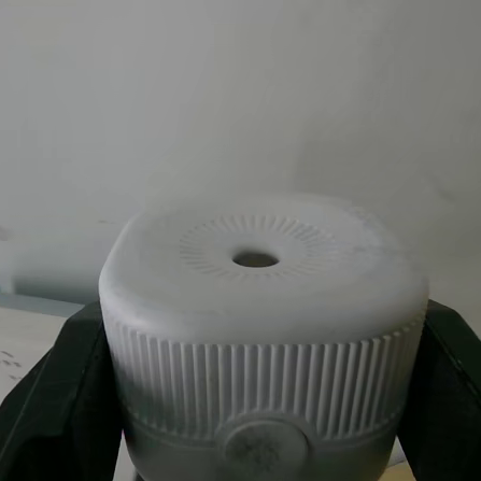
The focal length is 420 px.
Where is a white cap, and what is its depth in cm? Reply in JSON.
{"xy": [263, 314], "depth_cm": 5.9}
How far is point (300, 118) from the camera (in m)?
0.15
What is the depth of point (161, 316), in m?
0.06
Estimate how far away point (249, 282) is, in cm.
6.7
